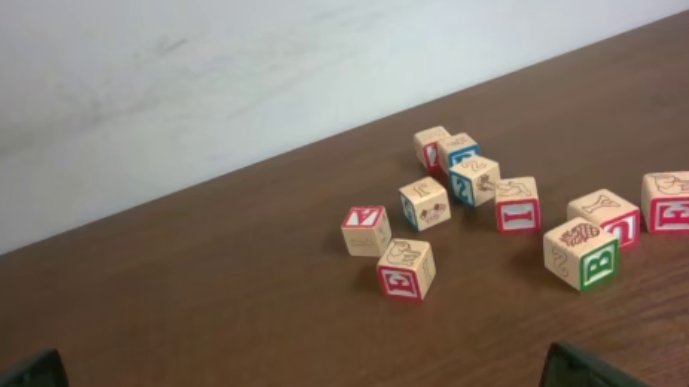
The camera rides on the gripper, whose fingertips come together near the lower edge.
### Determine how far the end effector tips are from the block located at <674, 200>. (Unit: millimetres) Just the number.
326

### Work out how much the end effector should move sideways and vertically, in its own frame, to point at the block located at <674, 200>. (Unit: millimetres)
right by 240, then down by 65

